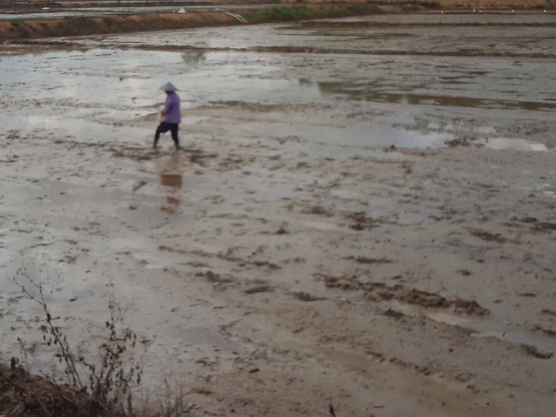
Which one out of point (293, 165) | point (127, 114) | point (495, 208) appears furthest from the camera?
point (127, 114)

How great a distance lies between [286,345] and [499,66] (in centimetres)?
1883

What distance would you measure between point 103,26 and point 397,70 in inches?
823

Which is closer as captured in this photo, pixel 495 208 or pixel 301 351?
pixel 301 351

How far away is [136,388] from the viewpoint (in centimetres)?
494

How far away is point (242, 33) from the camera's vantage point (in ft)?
126

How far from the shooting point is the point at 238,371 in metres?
5.17

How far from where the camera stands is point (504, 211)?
8357mm

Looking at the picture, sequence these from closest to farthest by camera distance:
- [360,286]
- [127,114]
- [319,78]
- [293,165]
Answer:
1. [360,286]
2. [293,165]
3. [127,114]
4. [319,78]

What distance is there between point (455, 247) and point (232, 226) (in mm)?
2231

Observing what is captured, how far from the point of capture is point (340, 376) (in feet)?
16.7

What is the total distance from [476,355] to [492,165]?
5.51m

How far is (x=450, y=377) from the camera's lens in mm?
5073

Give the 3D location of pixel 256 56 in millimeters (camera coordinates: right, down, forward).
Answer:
(-734, -5222, 26367)

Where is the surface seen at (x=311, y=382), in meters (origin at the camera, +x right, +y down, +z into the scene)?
(0.20, 1.09, 5.03)

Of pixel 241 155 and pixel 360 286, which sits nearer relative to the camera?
pixel 360 286

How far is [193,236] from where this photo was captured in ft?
25.5

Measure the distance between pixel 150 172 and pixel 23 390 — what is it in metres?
6.28

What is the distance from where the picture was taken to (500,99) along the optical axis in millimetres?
16233

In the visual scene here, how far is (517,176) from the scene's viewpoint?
9.82m

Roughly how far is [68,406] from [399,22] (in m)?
44.4

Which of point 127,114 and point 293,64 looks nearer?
point 127,114

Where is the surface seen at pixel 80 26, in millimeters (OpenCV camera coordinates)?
(-9611, -8869, 36724)
